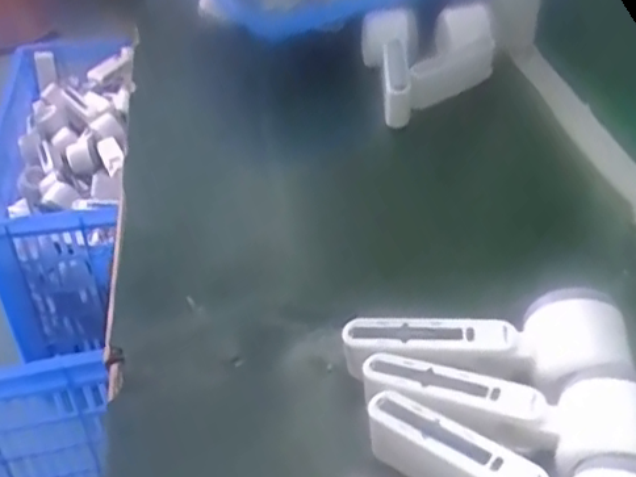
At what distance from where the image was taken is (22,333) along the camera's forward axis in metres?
1.143

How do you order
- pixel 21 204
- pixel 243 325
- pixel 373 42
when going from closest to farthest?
pixel 243 325, pixel 373 42, pixel 21 204

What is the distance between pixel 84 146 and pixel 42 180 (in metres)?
0.092

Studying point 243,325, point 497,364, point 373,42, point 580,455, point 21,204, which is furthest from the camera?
point 21,204

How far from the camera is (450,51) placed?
27.85 inches

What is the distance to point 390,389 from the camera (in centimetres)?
41.6

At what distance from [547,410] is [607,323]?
66 mm

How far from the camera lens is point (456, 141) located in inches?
29.90

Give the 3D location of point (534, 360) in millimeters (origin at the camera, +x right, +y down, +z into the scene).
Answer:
(124, 70, 427)

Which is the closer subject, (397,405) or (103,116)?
(397,405)

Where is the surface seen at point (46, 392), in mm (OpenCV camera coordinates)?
(-308, 175, 844)

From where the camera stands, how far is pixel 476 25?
735 millimetres

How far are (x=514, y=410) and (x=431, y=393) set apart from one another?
45 millimetres

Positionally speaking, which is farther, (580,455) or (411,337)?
(411,337)

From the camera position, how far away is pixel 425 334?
0.441 metres

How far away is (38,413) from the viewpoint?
86.7 cm

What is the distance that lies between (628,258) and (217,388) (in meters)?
0.307

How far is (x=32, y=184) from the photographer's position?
1.081m

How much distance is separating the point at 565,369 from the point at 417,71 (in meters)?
0.356

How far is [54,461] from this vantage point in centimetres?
93.7

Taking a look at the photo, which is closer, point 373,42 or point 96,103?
point 373,42

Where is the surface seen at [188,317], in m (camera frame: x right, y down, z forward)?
(-0.086, 0.052, 0.494)

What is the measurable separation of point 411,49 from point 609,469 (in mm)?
466
